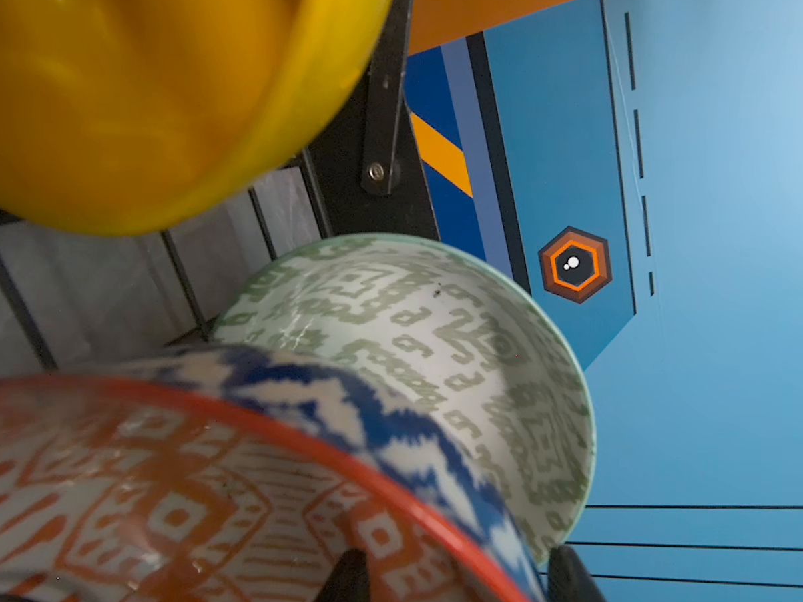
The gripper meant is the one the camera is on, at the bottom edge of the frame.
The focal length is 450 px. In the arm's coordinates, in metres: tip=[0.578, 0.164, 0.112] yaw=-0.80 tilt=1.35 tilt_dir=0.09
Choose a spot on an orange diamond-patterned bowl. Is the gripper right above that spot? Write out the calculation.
Orange diamond-patterned bowl: at (125, 500)
Going straight down, the gripper lands at: (233, 562)
Error right in the image: about -0.024 m
Error up in the image: about 0.012 m
Image right, in the arm's axes = (cos(yaw), sin(yaw)) = (cos(-0.80), sin(-0.80)) = (0.697, -0.717)
Image up, in the arm's axes = (-sin(yaw), cos(yaw)) = (0.717, 0.697)
Move = error right * image right + error up * image up = -0.024 * (0.697, -0.717) + 0.012 * (0.717, 0.697) = (-0.008, 0.026) m
Target = tip + move = (0.578, 0.164) + (-0.008, 0.026) = (0.570, 0.190) m
Distance to move = sqrt((-0.008)^2 + 0.026^2) = 0.027 m
Lined up (within 0.02 m)? 0.027 >= 0.02, so no
